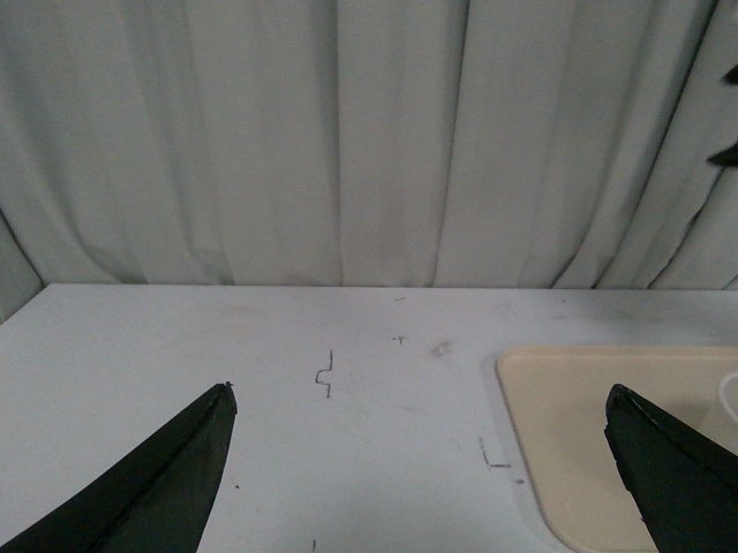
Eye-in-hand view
Question: What distance is the spot at pixel (405, 73) from the camera at? [mm]
Answer: approx. 428 mm

Question: From the camera's point of view, which is nearer: the spot at pixel (702, 107) or the spot at pixel (670, 423)?
Answer: the spot at pixel (670, 423)

Question: Would the spot at pixel (165, 257) be more than 1000 mm from the camera in this shot? (Y/N)
Answer: N

Question: What's the depth of the spot at pixel (364, 126) in this frame? [mm]
Answer: approx. 457 mm

Question: How far from the camera would you say the spot at pixel (375, 408) is? [mm]
Answer: approx. 429 mm

Question: Depth of the spot at pixel (283, 181) from the viewer? [mm]
Answer: approx. 500 mm

